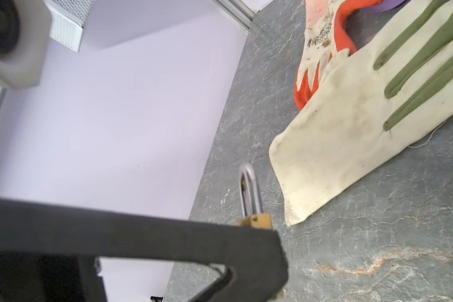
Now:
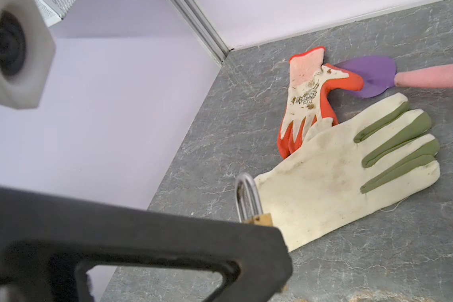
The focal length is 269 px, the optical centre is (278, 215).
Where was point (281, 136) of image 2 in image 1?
[297, 87]
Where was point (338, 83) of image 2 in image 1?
[354, 2]
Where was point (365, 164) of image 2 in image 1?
[388, 94]
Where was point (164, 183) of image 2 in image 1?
[208, 165]
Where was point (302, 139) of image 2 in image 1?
[318, 84]
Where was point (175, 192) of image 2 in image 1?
[216, 172]
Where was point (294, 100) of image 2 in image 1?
[310, 42]
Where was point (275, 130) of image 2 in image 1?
[294, 84]
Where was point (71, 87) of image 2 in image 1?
[116, 93]
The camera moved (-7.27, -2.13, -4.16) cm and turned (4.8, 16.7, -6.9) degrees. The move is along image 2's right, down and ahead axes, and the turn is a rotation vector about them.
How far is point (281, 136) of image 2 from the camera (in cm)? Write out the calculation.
In image 1: (297, 87)
Lens distortion: small, but non-square pixels can throw off triangulation
Estimated depth ≈ 43.5 cm
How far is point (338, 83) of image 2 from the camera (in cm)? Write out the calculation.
In image 1: (354, 2)
Lens distortion: small, but non-square pixels can throw off triangulation
Estimated depth ≈ 40.5 cm
